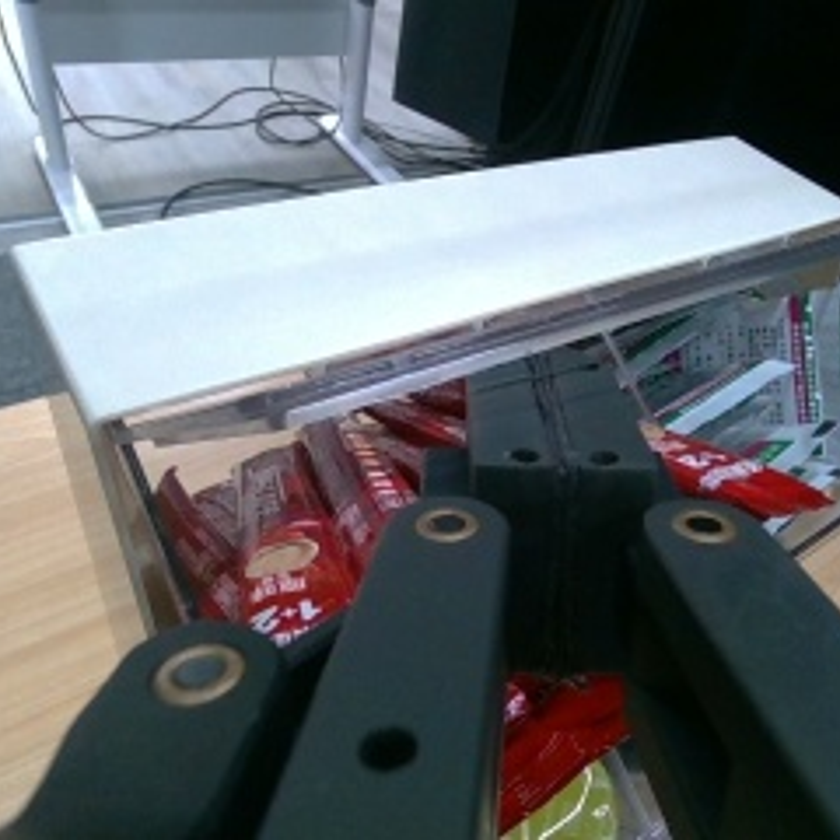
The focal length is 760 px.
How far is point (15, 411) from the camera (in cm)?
45.5
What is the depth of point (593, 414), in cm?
10.7
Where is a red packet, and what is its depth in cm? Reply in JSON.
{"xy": [362, 481], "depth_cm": 18.6}
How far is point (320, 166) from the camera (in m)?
2.02
